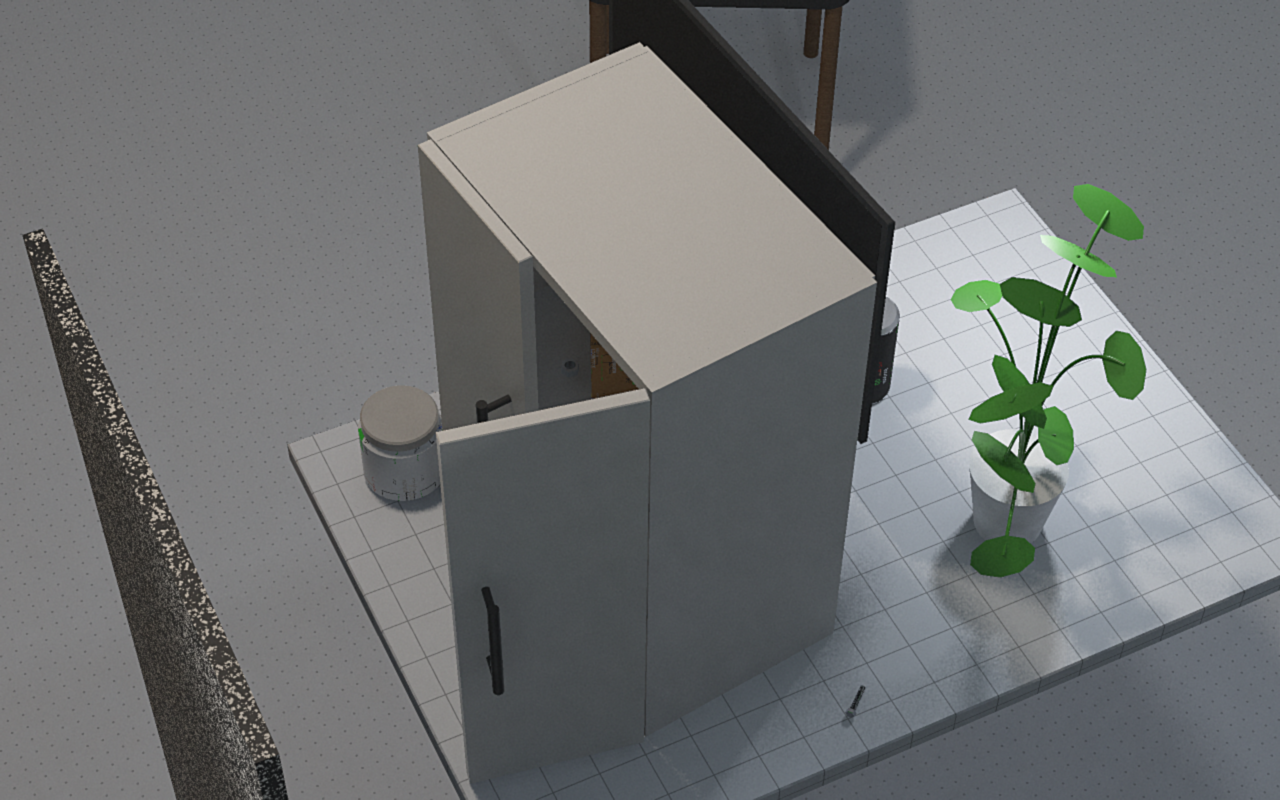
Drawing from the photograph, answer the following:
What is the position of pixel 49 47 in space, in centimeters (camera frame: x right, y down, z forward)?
(-109.3, -65.3, 429.7)

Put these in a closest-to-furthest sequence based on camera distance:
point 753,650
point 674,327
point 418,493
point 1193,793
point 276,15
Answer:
point 674,327, point 753,650, point 418,493, point 1193,793, point 276,15

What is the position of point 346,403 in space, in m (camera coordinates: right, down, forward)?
(-0.472, 0.006, 3.735)

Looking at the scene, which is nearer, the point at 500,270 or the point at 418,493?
the point at 500,270

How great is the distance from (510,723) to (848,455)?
40.8 centimetres

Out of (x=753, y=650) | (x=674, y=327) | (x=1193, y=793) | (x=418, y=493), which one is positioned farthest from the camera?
(x=1193, y=793)

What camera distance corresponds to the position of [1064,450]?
2350 mm

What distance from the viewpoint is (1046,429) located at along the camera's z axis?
7.764ft

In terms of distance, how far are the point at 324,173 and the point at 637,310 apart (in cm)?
221.5

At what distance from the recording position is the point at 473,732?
86.22 inches

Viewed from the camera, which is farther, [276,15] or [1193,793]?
[276,15]

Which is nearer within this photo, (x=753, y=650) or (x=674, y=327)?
(x=674, y=327)

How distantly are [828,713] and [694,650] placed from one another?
17.3cm

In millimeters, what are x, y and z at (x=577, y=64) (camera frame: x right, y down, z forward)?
(-115, -618, 4278)

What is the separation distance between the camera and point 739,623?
2251mm

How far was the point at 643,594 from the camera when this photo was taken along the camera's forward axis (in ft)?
6.89

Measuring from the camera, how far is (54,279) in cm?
213.7

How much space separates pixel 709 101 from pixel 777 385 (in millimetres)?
450

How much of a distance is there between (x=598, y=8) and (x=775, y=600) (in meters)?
1.70

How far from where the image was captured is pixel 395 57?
14.063 ft

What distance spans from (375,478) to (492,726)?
15.03 inches

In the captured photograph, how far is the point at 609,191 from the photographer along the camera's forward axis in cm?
205.7

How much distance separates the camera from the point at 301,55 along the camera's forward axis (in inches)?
168.81
